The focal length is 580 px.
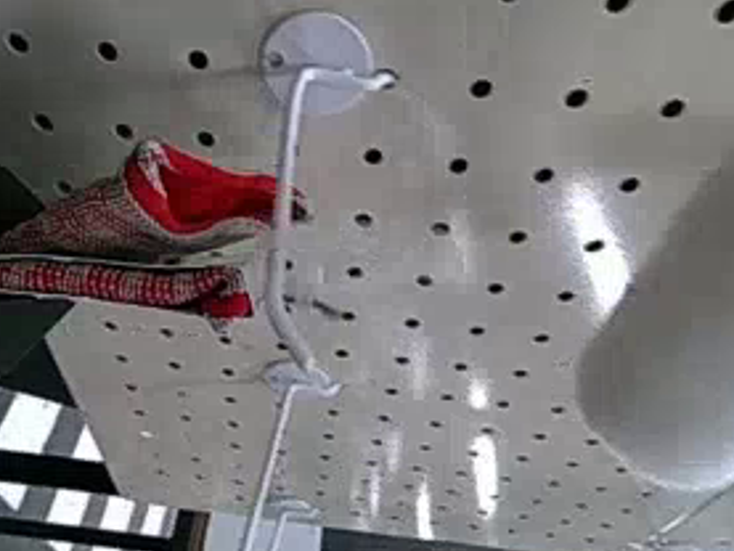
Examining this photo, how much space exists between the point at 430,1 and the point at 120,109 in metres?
0.105

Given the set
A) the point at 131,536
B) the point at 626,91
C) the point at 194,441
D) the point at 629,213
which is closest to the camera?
the point at 626,91

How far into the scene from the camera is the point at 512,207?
0.210 meters

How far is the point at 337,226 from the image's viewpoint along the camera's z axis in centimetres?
22.0

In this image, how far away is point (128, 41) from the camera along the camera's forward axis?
16.7 centimetres

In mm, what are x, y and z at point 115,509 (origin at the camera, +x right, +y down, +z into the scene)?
(-871, 814, 1902)

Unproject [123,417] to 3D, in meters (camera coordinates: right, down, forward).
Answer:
(-0.151, 0.088, 0.341)

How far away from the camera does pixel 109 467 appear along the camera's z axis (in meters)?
0.397

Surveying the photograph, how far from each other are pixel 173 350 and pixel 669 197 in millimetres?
226

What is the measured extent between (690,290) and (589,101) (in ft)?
0.302

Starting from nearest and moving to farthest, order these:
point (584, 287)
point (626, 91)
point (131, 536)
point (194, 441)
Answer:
1. point (626, 91)
2. point (584, 287)
3. point (194, 441)
4. point (131, 536)

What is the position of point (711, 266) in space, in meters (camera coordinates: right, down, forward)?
(0.057, -0.002, 0.101)

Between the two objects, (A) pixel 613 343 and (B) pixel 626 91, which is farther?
(B) pixel 626 91

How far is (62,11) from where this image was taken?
0.161 m

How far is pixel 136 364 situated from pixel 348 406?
117mm

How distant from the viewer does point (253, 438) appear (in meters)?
0.352

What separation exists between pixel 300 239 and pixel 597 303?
12.5 centimetres

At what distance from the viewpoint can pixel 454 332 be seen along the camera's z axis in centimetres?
26.4

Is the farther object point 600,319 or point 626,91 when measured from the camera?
point 600,319

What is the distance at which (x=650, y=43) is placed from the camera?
0.167 metres

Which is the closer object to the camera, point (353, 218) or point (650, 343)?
point (650, 343)

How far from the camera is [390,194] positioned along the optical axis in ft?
0.682

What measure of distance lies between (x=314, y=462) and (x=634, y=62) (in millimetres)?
293
